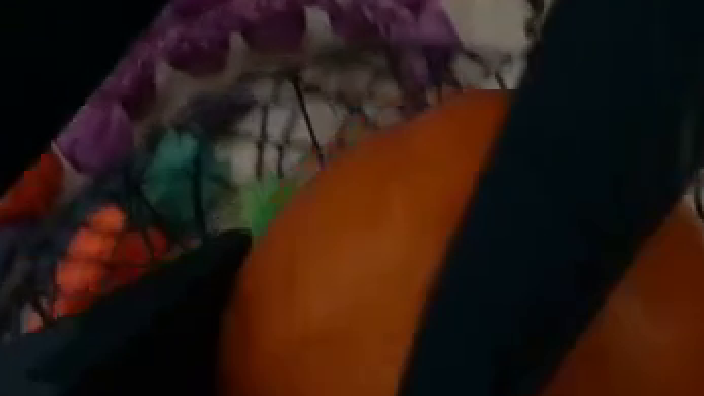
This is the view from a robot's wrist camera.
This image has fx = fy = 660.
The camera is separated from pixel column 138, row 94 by 17.0 in.
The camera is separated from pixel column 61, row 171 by 16.5 in.
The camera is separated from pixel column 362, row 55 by 17.8 in.
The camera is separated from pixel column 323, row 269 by 3.0 in.
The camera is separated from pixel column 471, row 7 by 19.1 in.
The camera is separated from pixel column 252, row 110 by 17.6 in.
